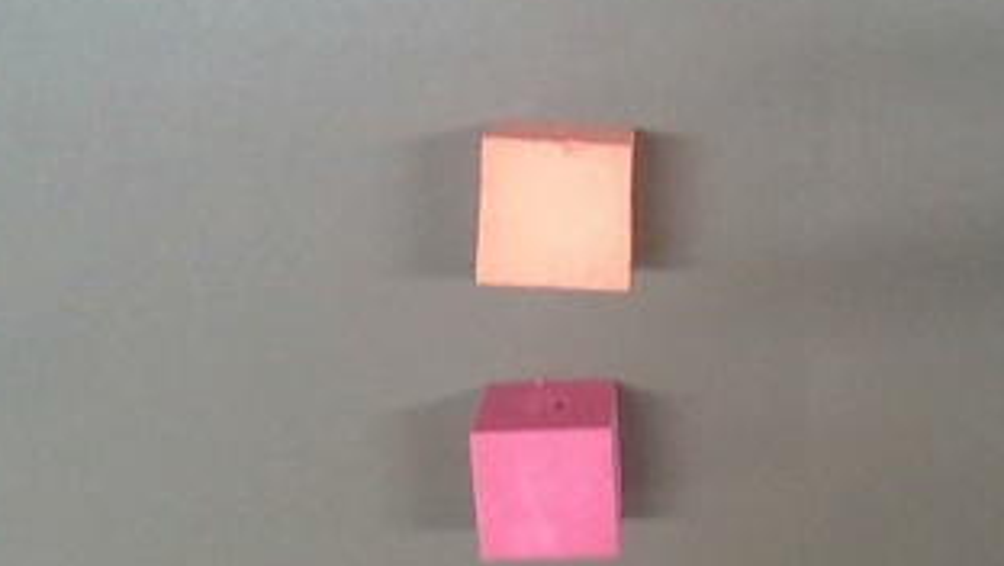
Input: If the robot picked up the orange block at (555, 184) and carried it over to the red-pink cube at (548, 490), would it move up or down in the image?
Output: down
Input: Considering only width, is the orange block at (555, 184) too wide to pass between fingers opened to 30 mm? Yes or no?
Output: yes
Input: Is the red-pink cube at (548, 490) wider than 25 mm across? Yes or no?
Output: yes
